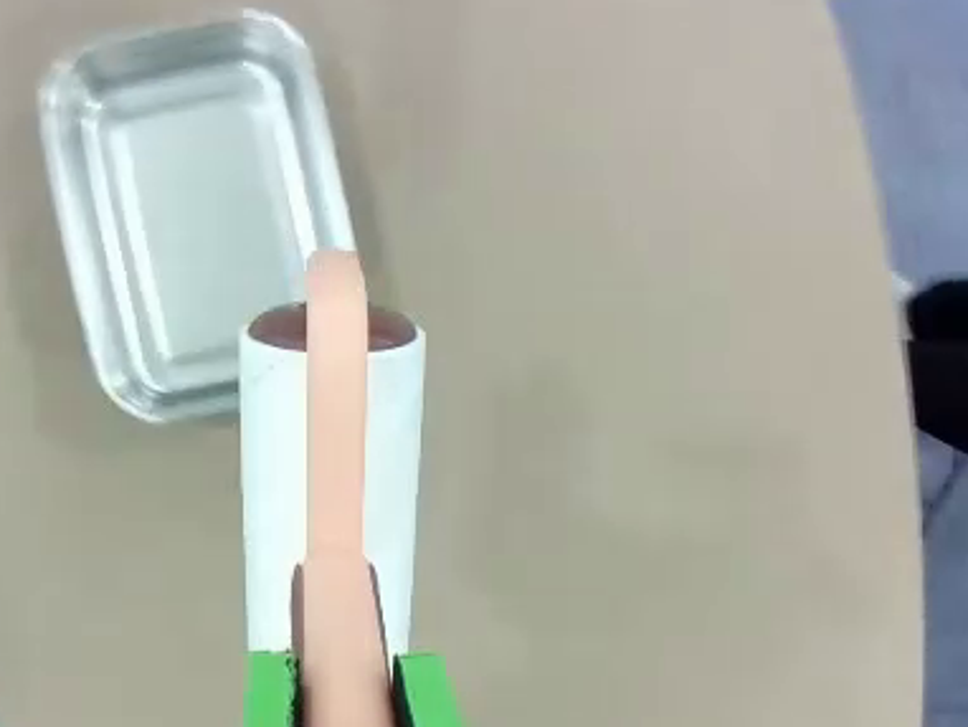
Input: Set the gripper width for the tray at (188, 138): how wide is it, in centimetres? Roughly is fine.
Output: approx. 14 centimetres
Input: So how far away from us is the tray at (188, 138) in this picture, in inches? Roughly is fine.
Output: approx. 18 inches
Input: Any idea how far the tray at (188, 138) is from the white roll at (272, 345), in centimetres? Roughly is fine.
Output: approx. 31 centimetres
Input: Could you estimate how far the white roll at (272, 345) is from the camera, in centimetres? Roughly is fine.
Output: approx. 20 centimetres
